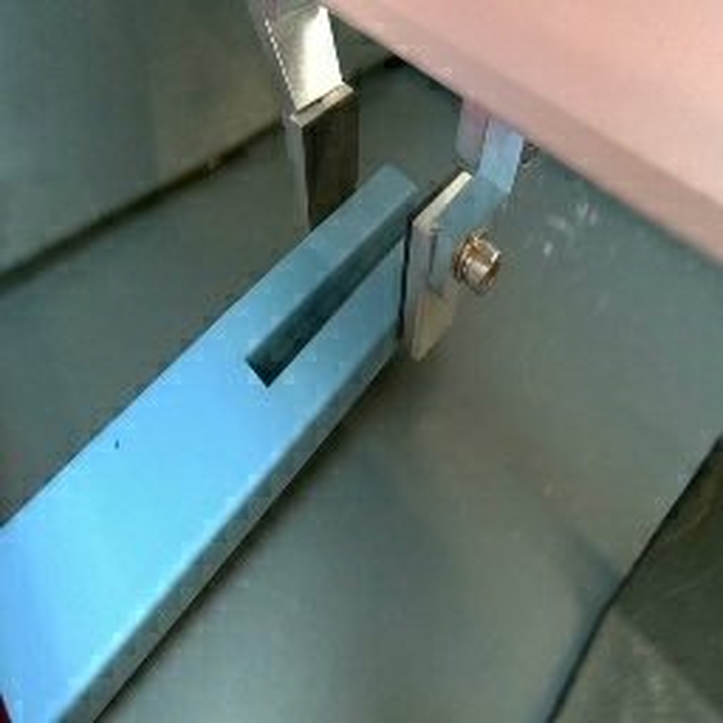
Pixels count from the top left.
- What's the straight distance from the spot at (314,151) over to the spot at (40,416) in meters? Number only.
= 0.113
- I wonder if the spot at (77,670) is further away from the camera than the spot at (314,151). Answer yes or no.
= No.
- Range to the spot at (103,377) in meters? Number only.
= 0.155
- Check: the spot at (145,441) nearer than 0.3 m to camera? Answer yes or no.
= Yes.
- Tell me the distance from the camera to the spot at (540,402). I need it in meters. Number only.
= 0.150
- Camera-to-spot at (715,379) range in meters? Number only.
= 0.155
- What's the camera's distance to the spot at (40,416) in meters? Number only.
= 0.147
